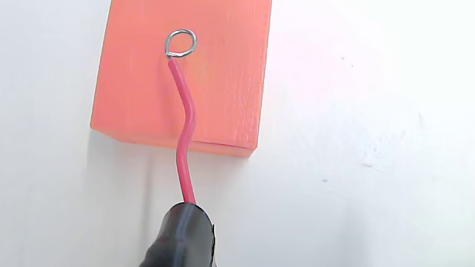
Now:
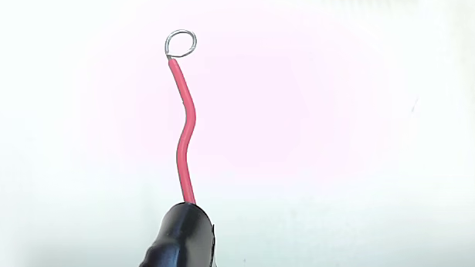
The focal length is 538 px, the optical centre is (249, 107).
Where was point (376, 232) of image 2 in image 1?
out of view
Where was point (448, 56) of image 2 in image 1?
out of view
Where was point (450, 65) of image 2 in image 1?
out of view
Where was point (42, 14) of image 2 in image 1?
out of view
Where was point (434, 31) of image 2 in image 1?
out of view
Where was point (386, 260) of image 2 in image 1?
out of view
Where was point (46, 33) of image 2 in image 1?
out of view
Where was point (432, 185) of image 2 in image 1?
out of view
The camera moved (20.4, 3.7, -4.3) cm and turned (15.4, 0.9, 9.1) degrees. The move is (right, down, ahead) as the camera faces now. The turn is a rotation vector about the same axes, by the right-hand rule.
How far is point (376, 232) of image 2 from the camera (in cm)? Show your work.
In image 1: out of view, so can't triangulate
Depth: about 23.3 cm
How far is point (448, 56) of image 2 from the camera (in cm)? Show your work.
In image 1: out of view, so can't triangulate
Depth: about 27.5 cm
